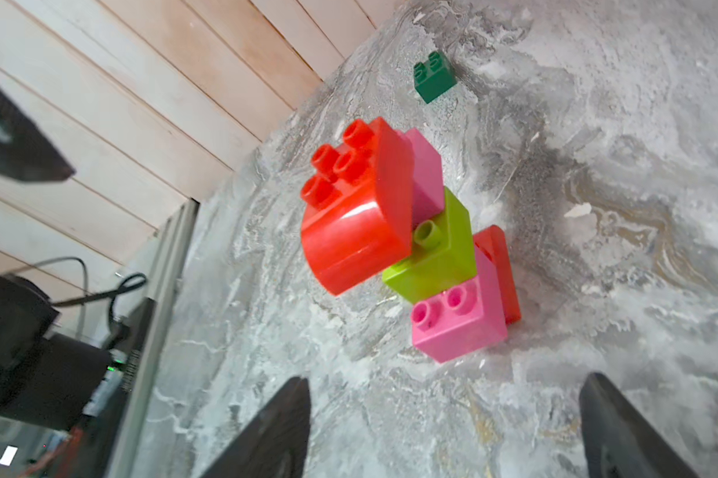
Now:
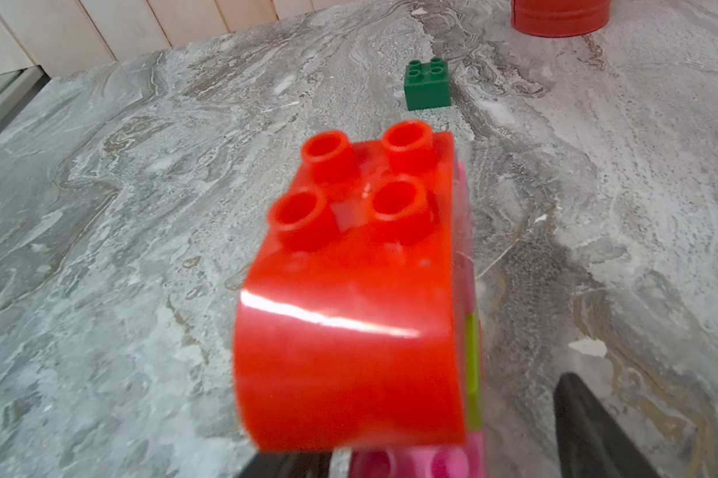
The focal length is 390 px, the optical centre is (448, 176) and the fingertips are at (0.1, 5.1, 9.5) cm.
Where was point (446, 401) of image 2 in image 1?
[390, 238]
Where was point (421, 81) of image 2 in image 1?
[426, 77]
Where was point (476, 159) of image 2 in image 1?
[481, 115]
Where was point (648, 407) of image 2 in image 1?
[623, 231]
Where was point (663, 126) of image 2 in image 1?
[626, 10]
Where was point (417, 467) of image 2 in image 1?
[442, 303]
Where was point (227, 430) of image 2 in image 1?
[366, 353]
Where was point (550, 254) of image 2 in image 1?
[544, 160]
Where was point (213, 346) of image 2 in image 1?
[346, 313]
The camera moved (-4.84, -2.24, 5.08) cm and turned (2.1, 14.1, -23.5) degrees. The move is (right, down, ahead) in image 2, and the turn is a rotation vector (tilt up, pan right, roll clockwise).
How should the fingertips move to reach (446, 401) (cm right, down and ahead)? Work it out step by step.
In image 1: (390, 238)
Lens distortion: small
Corrected for the turn = (390, 238) rotated by (-2.1, -14.1, 23.5) degrees = (263, 207)
Shift in y = 207 - 401 = -194 px
Pixels from centre = 207 - 176 = 31 px
Depth = (focal length * move down - pixels from centre * move ahead) / shift = (390 * (-2.24) - 31 * 5.08) / (-194) = (-873.6 - 157.48) / (-194) = -1031.08 / (-194) = 5.3 cm
Right of the camera ≈ 0.0 cm
Down from the camera ≈ 2.9 cm
Offset = (right, down, depth) - fingertips = (0.0, 2.9, 5.3) - (0.1, 5.1, 9.5) = (-0.1, -2.2, -4.2) cm
Between the fingers? no
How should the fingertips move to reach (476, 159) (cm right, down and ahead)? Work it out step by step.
In image 1: (481, 115)
Lens distortion: small
Corrected for the turn = (481, 115) rotated by (-2.1, -14.1, 23.5) degrees = (406, 128)
Shift in x = 406 - 476 = -70 px
Pixels from centre = 406 - 448 = -42 px
Depth = (focal length * move right - pixels from centre * move ahead) / shift = (390 * (-4.84) - (-42) * 5.08) / (-70) = (-1887.6 - (-213.36)) / (-70) = -1674.24 / (-70) = 23.9 cm
Right of the camera = (x - centre x) * depth / focal length = (476 - 448) * 23.9 / 390 = 1.7 cm
Down from the camera = (y - centre y) * depth / focal length = (159 - 176) * 23.9 / 390 = -1.0 cm
Offset = (right, down, depth) - fingertips = (1.7, -1.0, 23.9) - (0.1, 5.1, 9.5) = (1.6, -6.1, 14.4) cm
Between the fingers? no
